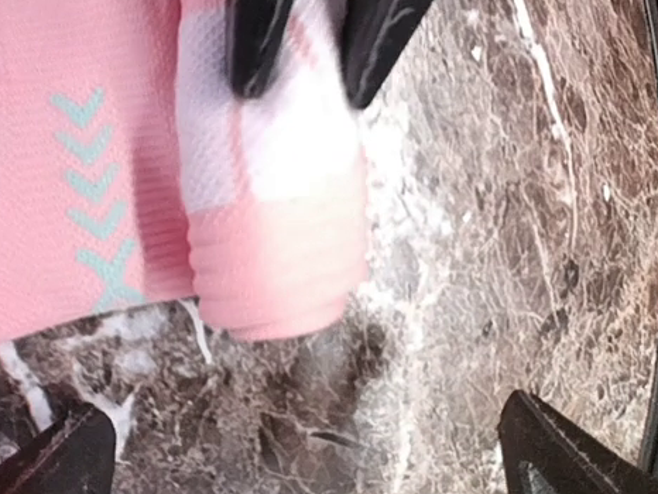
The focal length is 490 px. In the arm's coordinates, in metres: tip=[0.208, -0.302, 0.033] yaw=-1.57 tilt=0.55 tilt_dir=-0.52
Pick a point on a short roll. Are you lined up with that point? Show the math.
Short roll: pixel (274, 216)
Spot straight below the gripper: (283, 396)
Gap right in the image ≈ -0.009 m
Gap up in the image ≈ 0.047 m
Image right, in the arm's axes = (cos(yaw), sin(yaw)) = (cos(-1.57), sin(-1.57)) = (0.001, -1.000)
Image up, in the arm's axes = (-sin(yaw), cos(yaw)) = (1.000, 0.001)
Move = gap right · image right + gap up · image up = -0.009 · (0.001, -1.000) + 0.047 · (1.000, 0.001) = (0.047, 0.009) m
New position = tip + move = (0.208, -0.302) + (0.047, 0.009) = (0.255, -0.293) m
Length of the move = √(0.047² + 0.009²) = 0.048 m
Lined up (within 0.02 m)? 0.048 ≥ 0.02, so no
